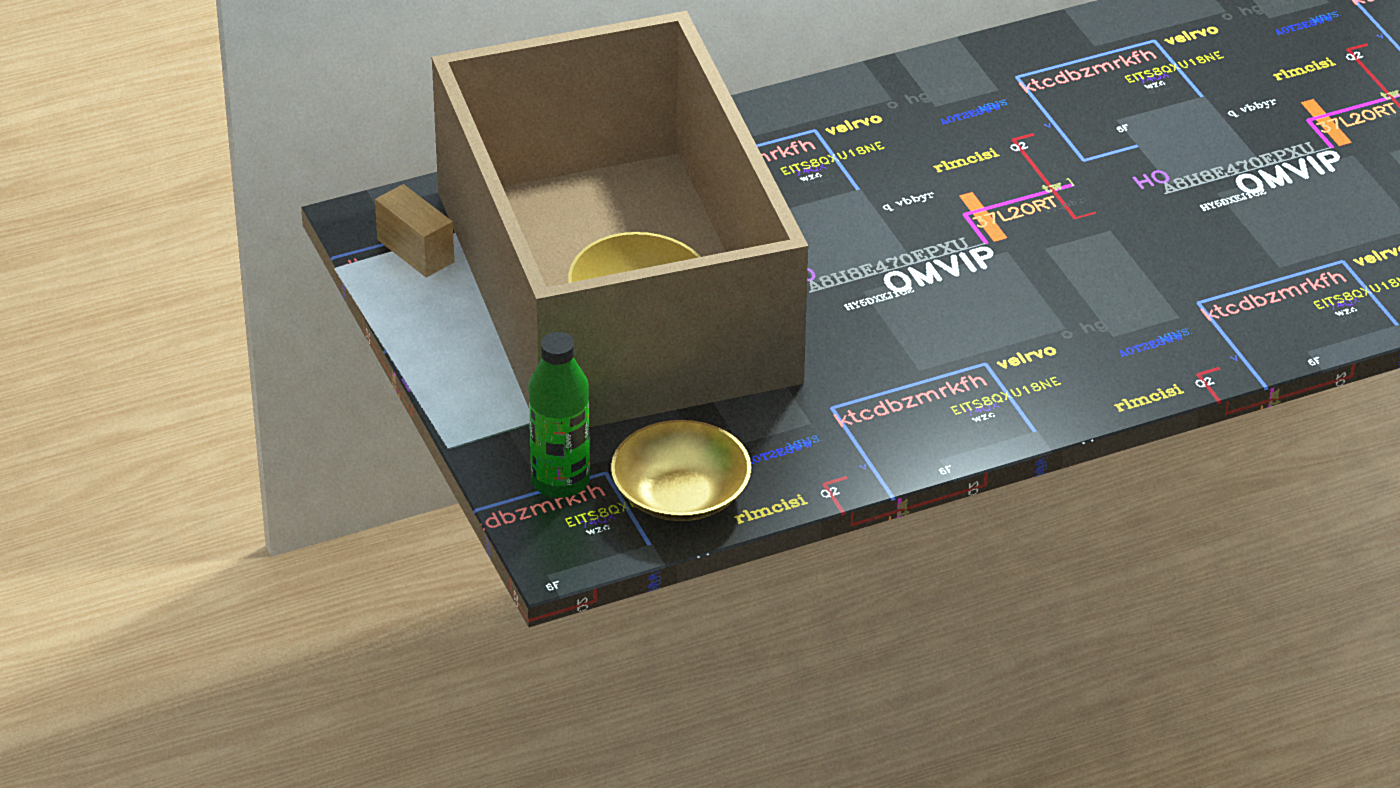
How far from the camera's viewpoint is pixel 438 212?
3939 millimetres

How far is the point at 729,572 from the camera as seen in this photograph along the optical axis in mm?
4584

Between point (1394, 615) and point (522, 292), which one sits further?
point (1394, 615)

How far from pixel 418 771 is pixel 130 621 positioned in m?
0.403

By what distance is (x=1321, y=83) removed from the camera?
4.190 metres

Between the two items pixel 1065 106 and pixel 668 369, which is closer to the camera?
pixel 668 369

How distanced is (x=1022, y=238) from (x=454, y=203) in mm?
562

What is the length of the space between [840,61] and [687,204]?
507 mm

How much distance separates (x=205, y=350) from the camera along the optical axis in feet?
15.957

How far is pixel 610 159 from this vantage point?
4070 mm

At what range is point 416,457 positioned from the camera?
4.593 meters

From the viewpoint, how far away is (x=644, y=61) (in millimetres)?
4001

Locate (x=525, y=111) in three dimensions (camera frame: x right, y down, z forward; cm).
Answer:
(-17.3, -27.9, 399.7)

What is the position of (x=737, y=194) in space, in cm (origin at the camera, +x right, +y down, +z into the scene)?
(3.6, -19.2, 388.7)

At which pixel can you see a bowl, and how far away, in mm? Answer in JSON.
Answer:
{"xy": [681, 469], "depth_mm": 3739}

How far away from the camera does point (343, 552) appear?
460.5cm

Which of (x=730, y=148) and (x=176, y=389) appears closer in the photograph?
(x=730, y=148)

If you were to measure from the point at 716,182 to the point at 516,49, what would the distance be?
23.5cm

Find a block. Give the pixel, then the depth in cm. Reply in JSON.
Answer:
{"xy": [414, 230], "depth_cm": 392.0}
